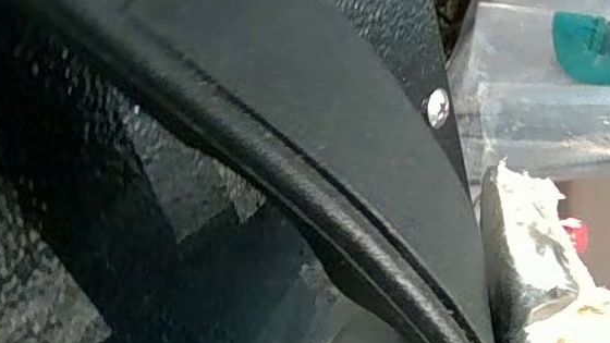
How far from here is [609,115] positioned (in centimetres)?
52.1

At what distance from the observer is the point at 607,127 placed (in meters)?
0.523

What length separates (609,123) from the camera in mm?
522

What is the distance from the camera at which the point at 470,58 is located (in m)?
0.543
